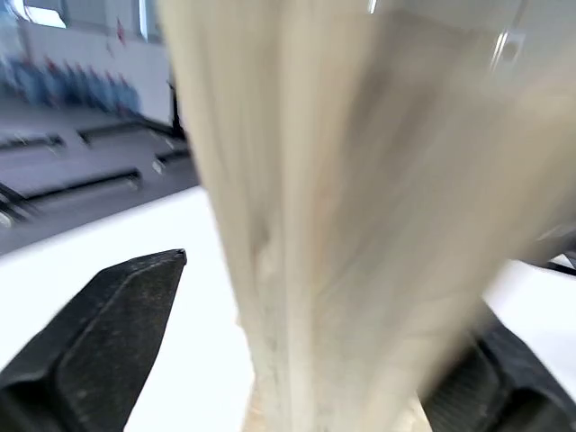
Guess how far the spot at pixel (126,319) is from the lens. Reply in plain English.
That's 0.066 meters.
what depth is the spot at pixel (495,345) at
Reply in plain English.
Around 0.062 meters.
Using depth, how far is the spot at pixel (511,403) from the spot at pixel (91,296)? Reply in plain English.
Straight line: 0.097 meters.
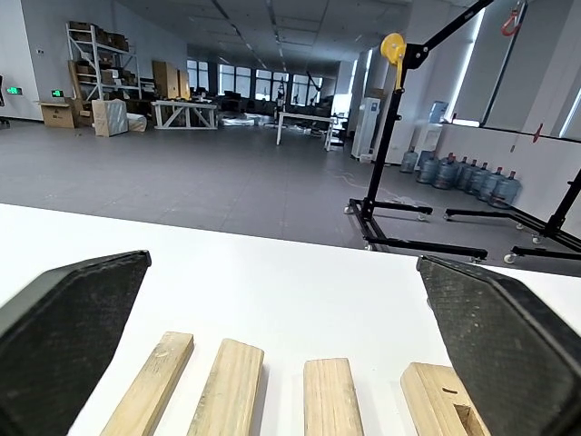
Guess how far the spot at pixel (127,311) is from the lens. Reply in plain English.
That's 0.086 meters.
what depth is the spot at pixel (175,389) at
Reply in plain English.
Around 0.202 meters.
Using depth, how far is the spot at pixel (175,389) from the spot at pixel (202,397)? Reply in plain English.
Straight line: 0.033 meters.
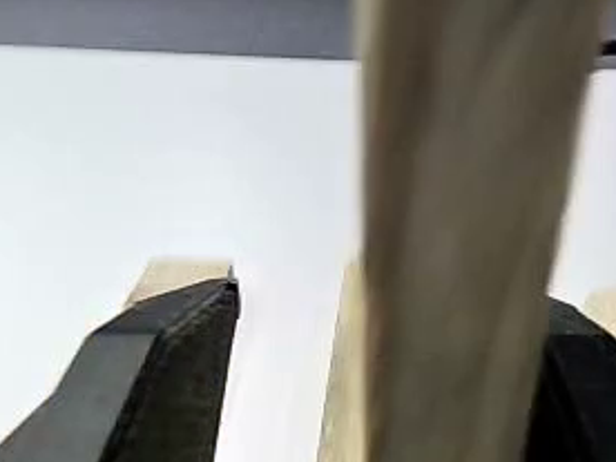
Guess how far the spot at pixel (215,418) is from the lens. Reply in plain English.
That's 0.087 meters.
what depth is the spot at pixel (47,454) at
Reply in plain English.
Around 0.061 meters.
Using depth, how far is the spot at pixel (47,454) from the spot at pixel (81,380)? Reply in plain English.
Straight line: 0.009 meters.
